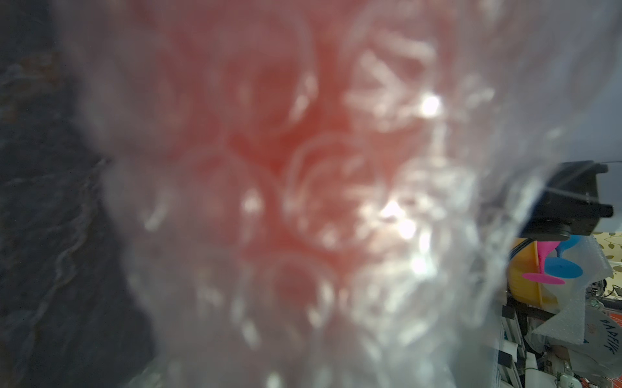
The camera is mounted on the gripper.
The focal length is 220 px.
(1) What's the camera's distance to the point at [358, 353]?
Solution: 65 mm
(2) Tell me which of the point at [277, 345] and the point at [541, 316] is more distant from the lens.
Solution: the point at [541, 316]
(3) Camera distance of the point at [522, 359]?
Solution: 648 mm
